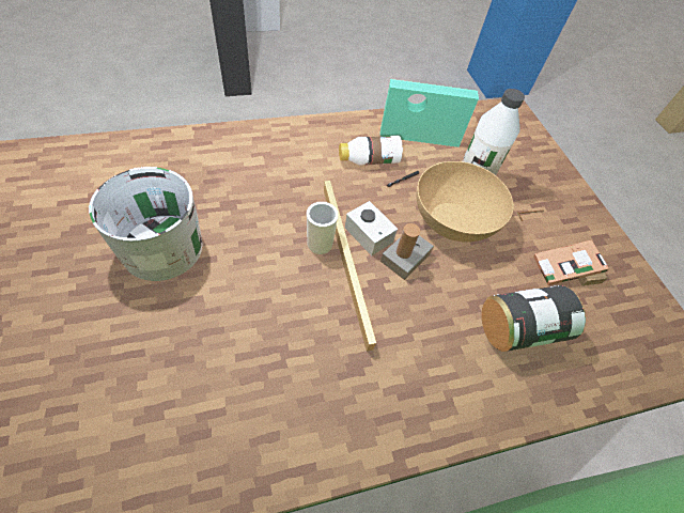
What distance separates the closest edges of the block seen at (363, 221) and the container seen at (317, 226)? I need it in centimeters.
3.0

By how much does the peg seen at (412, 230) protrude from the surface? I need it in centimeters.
5.4

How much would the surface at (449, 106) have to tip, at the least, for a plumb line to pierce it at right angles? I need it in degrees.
90

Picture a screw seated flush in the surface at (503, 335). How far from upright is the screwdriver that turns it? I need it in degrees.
89

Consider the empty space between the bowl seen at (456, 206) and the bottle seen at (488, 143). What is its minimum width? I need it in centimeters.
0.6

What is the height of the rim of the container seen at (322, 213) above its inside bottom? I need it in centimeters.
6.8

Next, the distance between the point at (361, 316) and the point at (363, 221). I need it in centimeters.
15.4

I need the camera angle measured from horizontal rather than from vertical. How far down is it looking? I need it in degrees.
55

